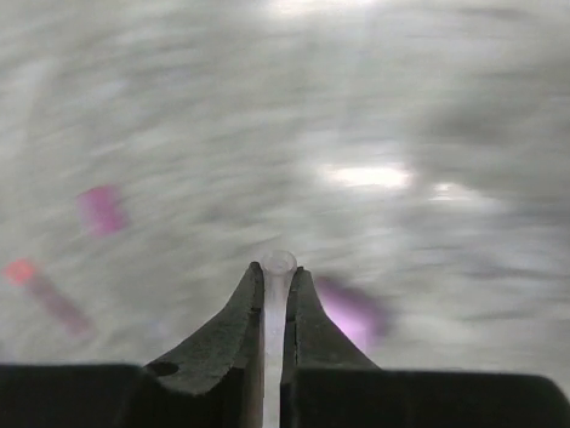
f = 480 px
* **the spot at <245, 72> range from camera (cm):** 22
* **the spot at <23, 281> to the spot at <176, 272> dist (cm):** 24
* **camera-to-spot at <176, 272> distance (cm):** 31
